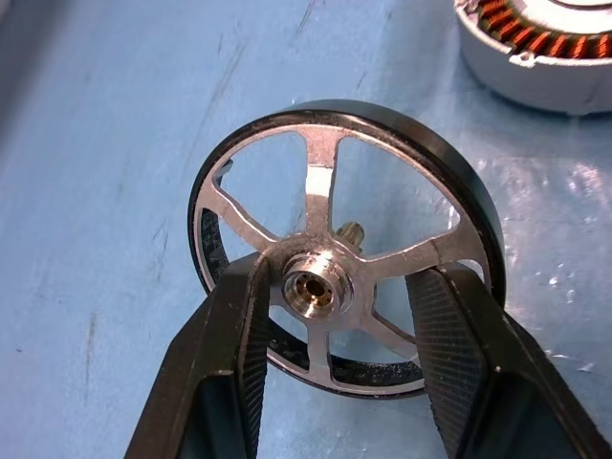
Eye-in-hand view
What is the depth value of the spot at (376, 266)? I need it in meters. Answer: ~0.092 meters
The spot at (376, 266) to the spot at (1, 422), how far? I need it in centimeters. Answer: ~29.2 centimeters
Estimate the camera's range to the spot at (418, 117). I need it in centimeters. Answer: ~16.0 centimeters
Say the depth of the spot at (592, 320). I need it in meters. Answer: ~0.117 meters
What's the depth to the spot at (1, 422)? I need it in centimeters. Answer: ~24.6 centimeters
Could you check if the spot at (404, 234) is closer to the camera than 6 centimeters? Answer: no
